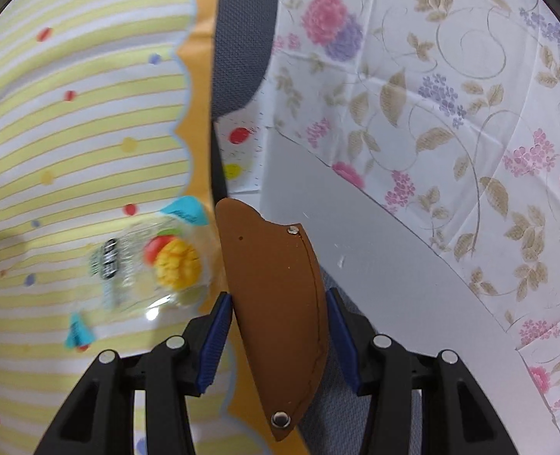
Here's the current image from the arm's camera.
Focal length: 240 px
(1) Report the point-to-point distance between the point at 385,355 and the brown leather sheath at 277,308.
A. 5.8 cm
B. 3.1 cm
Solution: A.
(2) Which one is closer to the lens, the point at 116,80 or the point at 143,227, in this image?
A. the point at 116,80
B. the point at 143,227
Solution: A.
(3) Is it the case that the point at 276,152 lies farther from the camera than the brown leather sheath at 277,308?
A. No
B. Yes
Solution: B.
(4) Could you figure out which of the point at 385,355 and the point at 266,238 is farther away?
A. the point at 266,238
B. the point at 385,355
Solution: A.
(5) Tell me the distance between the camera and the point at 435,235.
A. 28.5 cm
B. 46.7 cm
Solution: A.
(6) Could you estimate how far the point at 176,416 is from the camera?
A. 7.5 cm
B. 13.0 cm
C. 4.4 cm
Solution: C.
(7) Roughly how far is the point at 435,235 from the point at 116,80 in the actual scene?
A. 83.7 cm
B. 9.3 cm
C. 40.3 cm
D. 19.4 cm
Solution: C.
